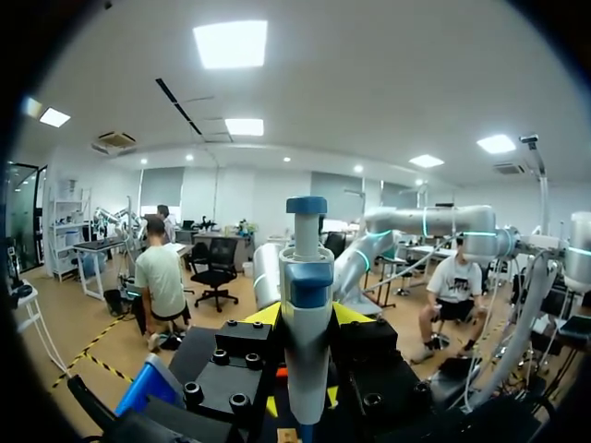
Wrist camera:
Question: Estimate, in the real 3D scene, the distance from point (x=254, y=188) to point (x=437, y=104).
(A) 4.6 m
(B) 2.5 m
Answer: A

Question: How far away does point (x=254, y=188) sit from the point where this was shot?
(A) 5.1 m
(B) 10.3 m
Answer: A

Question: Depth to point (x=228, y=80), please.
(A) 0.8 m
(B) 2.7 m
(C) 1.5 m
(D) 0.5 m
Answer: C

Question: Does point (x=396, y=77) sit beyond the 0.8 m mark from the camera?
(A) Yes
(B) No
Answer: A

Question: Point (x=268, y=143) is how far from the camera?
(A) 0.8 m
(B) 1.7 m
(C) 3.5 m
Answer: C

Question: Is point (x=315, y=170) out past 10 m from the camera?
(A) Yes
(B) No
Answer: B

